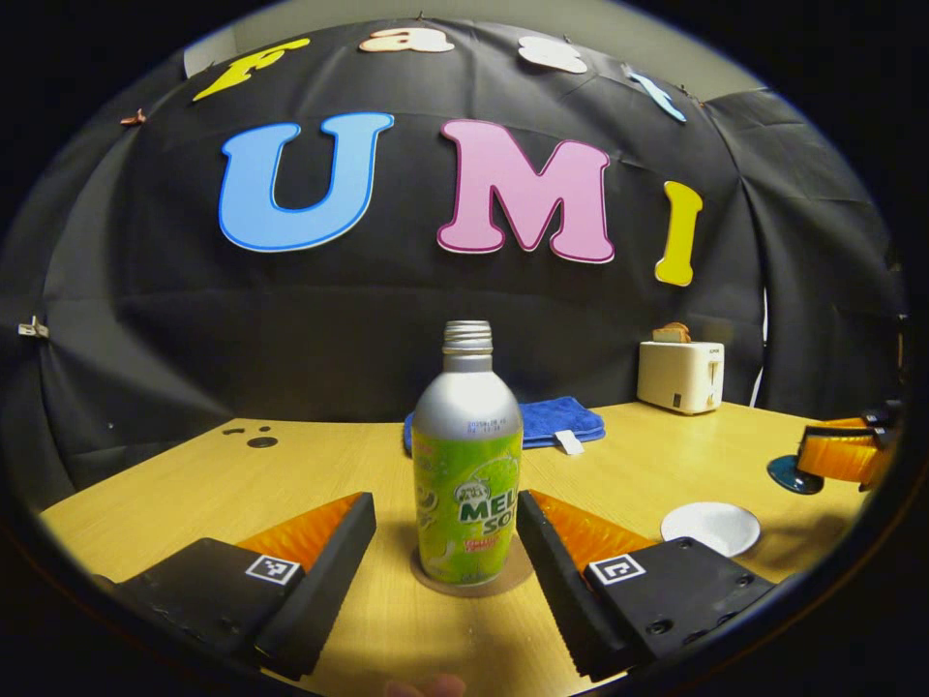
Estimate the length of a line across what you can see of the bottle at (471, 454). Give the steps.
True size ~ 5.9 cm
Edge pixels: (412, 454), (522, 454)
Size in the image = 522 - 412 = 110 px
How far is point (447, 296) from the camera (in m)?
0.503
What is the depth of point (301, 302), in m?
0.464
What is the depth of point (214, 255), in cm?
40.3
